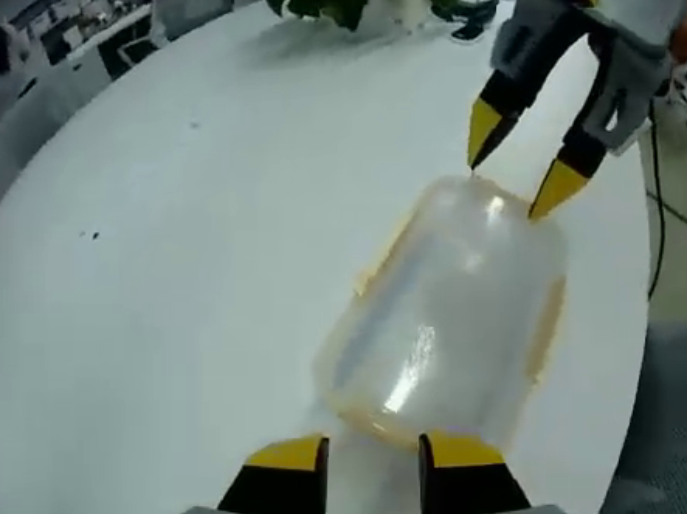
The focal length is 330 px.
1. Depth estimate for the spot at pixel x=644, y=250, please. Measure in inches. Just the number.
10.0
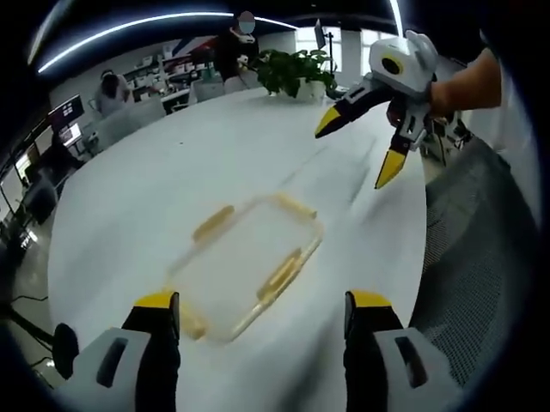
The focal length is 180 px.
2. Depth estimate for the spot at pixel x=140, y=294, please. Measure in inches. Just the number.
6.2
